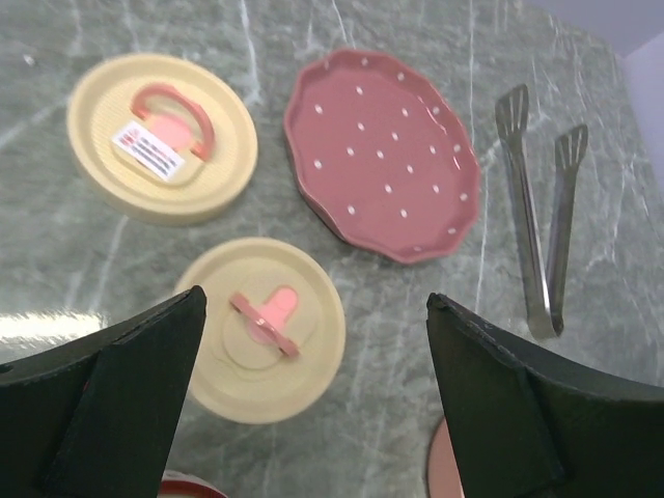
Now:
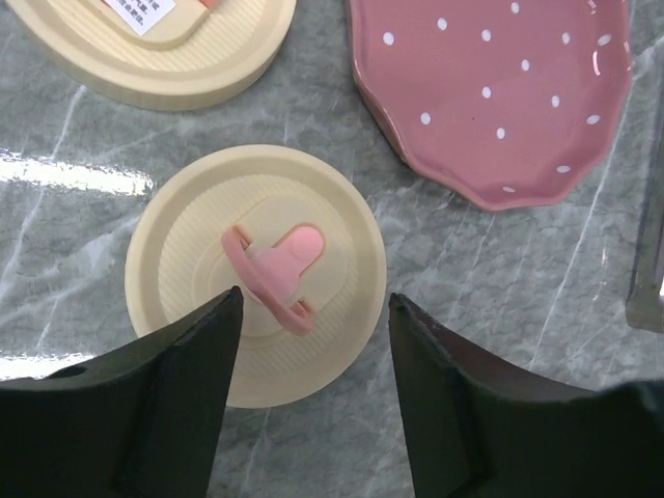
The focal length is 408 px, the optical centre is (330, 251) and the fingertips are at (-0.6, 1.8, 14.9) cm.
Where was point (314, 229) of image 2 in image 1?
[289, 289]
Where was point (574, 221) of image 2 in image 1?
[472, 267]
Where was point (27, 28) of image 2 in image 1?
[96, 184]
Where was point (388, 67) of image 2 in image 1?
[321, 181]
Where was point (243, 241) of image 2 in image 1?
[243, 301]
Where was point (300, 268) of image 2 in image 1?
[284, 316]
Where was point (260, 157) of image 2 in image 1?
[248, 245]
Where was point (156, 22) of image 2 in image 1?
[173, 172]
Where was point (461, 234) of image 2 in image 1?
[392, 286]
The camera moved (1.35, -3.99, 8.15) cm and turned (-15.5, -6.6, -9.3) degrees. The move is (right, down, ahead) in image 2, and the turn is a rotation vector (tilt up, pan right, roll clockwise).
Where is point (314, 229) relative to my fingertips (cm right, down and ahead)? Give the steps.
Same point in image 1: (289, 289)
Lens distortion: small
With the camera's turn undone = (289, 289) rotated by (15.5, 6.6, 9.3) degrees = (339, 175)
Disparity in y = 175 - 229 = -54 px
Pixels from centre = 175 - 251 = -76 px
Depth = (focal length * move down - pixels from centre * move ahead) / disparity = (408 * (-3.99) - (-76) * 8.15) / (-54) = (-1627.92 - (-619.4)) / (-54) = -1008.52 / (-54) = 18.7 cm
Right of the camera = (x - centre x) * depth / focal length = (314 - 330) * 18.7 / 408 = -0.7 cm
Down from the camera = (y - centre y) * depth / focal length = (229 - 251) * 18.7 / 408 = -1.0 cm
From the fingertips = (right, down, depth) - fingertips = (-0.7, -1.0, 18.7) - (-0.6, 1.8, 14.9) = (-0.1, -2.8, 3.8) cm
Between the fingers? no
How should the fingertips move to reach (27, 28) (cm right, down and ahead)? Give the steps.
Same point in image 1: (96, 184)
Lens distortion: small
With the camera's turn undone = (96, 184) rotated by (15.5, 6.6, 9.3) degrees = (159, 34)
Disparity in x = 159 - 27 = 132 px
Pixels from centre = 159 - 330 = -171 px
Depth = (focal length * move right - pixels from centre * move ahead) / disparity = (408 * 1.35 - (-171) * 8.15) / 132 = (550.8 - (-1393.65)) / 132 = 1944.45 / 132 = 14.7 cm
Right of the camera ≈ -11.1 cm
Down from the camera ≈ -8.1 cm
From the fingertips = (right, down, depth) - fingertips = (-11.1, -8.1, 14.7) - (-0.6, 1.8, 14.9) = (-10.5, -9.9, -0.2) cm
Between the fingers? no
